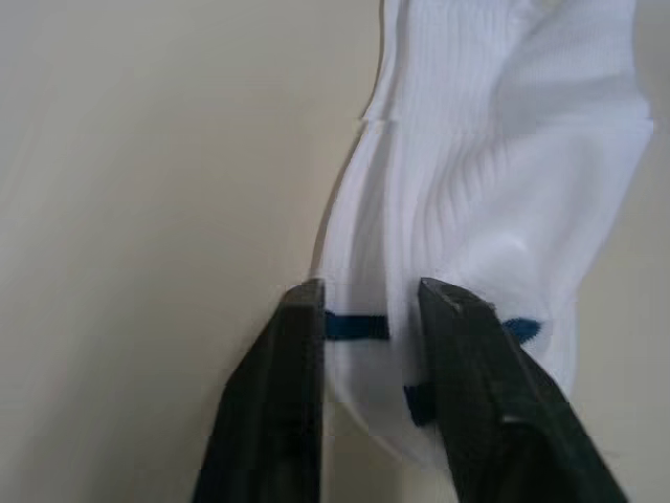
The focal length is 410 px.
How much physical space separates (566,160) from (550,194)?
0.014 meters

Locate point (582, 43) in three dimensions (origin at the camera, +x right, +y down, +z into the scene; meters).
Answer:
(0.089, -0.074, 0.149)

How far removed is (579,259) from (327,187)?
0.076 m

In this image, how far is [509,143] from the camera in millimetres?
120

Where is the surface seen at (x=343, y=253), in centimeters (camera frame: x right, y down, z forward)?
(0.2, 0.1, 10.6)

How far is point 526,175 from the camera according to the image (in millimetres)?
116

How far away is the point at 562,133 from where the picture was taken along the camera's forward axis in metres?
0.123

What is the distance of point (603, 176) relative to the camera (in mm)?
121

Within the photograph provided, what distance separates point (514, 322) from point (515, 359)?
0.039 metres

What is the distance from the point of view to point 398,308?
0.095 m

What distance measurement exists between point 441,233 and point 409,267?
0.014 m

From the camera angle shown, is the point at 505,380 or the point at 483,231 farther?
the point at 483,231

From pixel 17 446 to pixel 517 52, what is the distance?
7.47 inches

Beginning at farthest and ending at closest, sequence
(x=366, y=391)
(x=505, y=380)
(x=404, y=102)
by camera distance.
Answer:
(x=404, y=102)
(x=366, y=391)
(x=505, y=380)

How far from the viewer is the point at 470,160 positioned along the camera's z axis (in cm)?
11.8

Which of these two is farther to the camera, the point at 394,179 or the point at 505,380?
the point at 394,179

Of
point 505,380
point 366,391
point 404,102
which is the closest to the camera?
point 505,380

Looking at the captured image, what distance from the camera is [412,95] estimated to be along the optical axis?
5.23 inches

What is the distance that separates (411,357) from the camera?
0.089 meters

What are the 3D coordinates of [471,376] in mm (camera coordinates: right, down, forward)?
(21, 20, 64)

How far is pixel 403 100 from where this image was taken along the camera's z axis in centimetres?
13.2

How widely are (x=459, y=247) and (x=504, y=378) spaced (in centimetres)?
4.8

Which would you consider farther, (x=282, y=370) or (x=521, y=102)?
(x=521, y=102)
